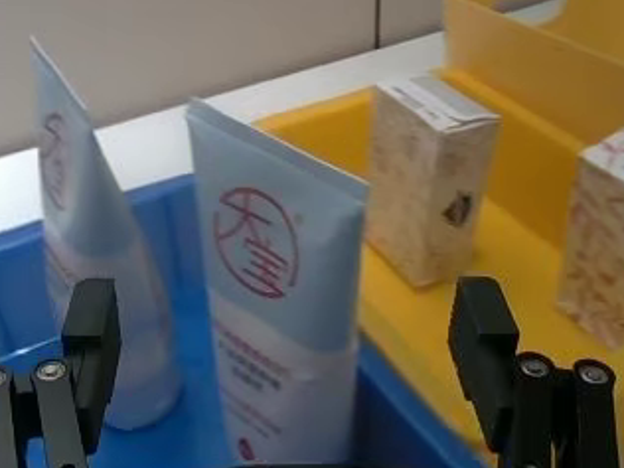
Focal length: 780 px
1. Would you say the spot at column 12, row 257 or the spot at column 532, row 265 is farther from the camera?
the spot at column 532, row 265
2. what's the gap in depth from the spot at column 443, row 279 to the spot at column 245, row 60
18.1 centimetres
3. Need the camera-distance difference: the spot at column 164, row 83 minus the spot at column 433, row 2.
-9.2 centimetres
